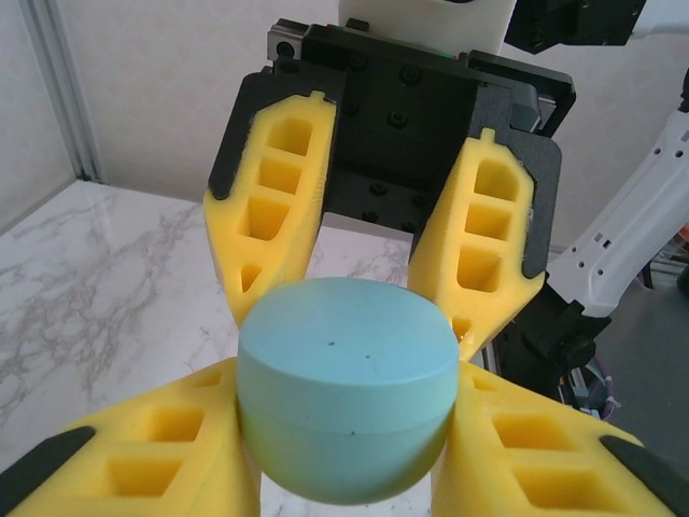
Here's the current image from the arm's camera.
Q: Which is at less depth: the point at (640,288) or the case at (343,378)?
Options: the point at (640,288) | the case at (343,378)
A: the case at (343,378)
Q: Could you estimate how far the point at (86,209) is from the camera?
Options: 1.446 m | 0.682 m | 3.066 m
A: 0.682 m
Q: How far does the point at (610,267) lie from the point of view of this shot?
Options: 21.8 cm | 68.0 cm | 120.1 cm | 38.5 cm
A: 38.5 cm
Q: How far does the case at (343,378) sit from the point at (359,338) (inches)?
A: 0.4 in
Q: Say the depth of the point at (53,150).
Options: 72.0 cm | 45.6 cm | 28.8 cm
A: 72.0 cm
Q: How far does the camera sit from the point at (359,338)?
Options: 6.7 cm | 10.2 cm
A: 6.7 cm
